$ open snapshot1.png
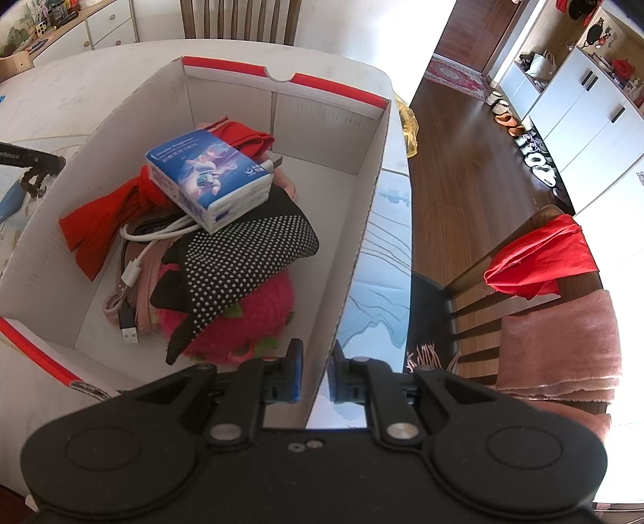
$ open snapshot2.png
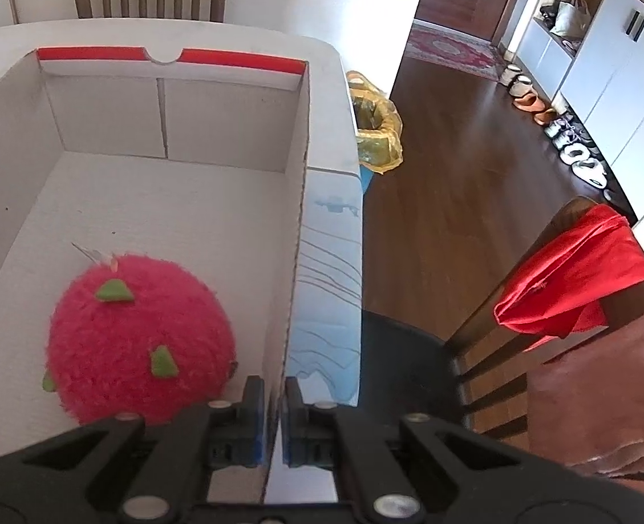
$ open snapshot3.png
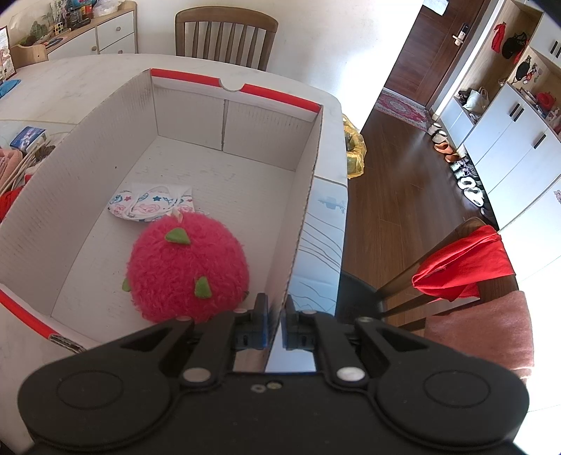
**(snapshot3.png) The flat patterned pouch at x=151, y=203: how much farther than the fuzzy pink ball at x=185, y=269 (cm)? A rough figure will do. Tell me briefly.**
9 cm, approximately.

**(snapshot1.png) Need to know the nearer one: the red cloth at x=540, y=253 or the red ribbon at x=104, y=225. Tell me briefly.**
The red ribbon is closest.

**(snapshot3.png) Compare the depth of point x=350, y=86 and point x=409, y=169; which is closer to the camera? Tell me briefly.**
Pretty sure it's point x=350, y=86.

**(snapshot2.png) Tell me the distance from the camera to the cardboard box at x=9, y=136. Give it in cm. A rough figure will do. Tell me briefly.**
23 cm or so.

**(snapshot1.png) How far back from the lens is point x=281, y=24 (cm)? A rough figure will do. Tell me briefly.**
Around 81 cm.

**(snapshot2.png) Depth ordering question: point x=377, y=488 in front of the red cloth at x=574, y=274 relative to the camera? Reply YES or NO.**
YES.

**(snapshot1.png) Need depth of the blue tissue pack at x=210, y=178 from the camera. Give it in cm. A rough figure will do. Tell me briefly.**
16 cm, roughly.

